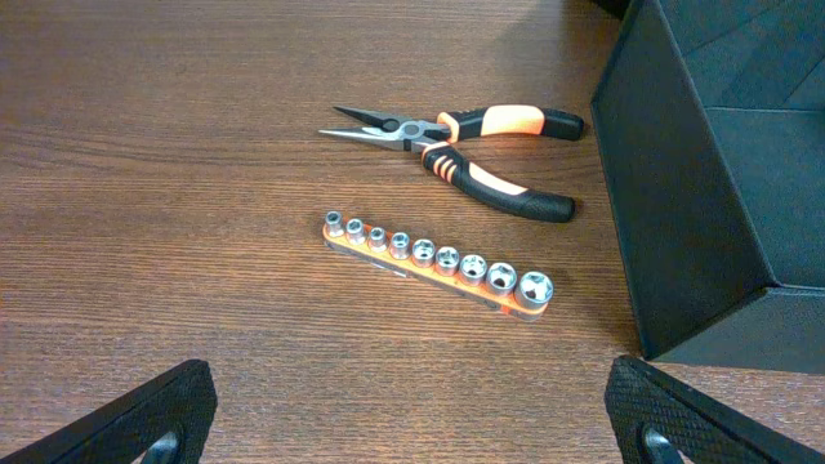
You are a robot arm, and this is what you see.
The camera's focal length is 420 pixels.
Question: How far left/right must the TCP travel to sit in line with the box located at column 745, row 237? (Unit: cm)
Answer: Right by 10.6 cm

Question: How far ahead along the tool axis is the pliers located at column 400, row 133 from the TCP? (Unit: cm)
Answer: 19.2 cm

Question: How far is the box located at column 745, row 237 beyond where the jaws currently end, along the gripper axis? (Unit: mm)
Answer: 47 mm

